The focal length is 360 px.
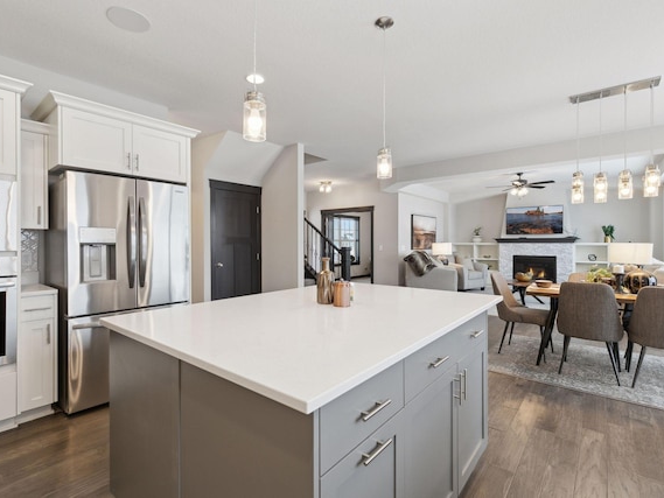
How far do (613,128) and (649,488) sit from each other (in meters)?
4.22

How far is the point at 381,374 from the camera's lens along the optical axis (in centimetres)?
114

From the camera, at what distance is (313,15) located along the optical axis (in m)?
2.22

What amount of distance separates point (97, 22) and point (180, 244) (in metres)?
1.68

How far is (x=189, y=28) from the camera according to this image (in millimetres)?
2329

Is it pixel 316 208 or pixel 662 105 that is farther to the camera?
pixel 316 208

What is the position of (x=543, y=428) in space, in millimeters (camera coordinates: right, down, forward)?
(1393, 1188, 2444)

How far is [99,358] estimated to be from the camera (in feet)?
8.84

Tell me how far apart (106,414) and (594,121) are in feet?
18.5

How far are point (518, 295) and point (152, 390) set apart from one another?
861 cm

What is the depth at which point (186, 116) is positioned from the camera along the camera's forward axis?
3927 mm

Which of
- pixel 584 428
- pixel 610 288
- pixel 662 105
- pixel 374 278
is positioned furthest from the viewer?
pixel 374 278

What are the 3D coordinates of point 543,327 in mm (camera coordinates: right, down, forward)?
(2169, 805, 3805)

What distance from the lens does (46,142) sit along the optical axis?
267cm

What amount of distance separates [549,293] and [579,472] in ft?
6.59

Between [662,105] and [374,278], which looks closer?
[662,105]

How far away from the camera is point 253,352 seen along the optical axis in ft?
3.90

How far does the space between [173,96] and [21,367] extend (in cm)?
254

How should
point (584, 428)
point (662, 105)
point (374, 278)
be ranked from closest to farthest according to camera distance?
point (584, 428), point (662, 105), point (374, 278)

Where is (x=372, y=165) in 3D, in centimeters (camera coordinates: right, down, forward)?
(73, -152, 660)

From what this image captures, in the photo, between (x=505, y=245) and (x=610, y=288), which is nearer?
(x=610, y=288)

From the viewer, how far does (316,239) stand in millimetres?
9187

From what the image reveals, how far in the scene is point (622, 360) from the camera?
3717mm
